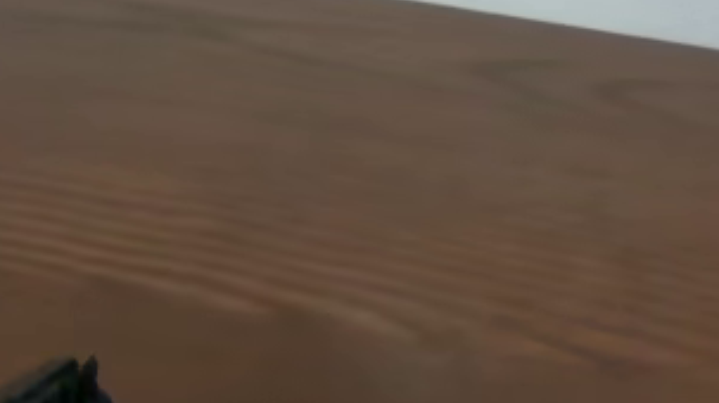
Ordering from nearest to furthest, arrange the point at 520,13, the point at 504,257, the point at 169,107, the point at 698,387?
the point at 698,387, the point at 504,257, the point at 169,107, the point at 520,13

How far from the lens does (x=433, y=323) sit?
1.089 feet

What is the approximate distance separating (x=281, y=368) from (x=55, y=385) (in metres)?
0.224

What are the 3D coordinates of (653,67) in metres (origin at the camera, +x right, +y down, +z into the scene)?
(0.213, -0.097, 0.529)

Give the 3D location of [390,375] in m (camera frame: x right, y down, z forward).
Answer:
(0.013, 0.068, 0.311)

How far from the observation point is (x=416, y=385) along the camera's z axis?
0.306 m

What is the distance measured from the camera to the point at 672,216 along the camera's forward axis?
39.0cm

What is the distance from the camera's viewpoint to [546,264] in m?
0.361

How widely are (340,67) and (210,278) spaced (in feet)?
0.661

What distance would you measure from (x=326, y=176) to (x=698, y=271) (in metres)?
0.194

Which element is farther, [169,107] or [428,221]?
[169,107]

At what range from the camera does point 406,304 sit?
0.340 metres

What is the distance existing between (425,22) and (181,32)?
17.0cm

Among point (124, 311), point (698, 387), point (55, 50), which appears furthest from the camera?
point (55, 50)

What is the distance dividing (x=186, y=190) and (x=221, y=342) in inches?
4.02

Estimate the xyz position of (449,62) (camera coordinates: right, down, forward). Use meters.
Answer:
(0.062, -0.094, 0.516)

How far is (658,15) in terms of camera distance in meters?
0.569

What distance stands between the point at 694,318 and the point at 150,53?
1.188 ft

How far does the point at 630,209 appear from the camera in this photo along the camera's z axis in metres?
0.395

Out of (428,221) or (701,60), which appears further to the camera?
(701,60)

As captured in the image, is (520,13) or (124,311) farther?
(520,13)

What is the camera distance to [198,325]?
0.329m

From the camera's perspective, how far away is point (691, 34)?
0.571 meters
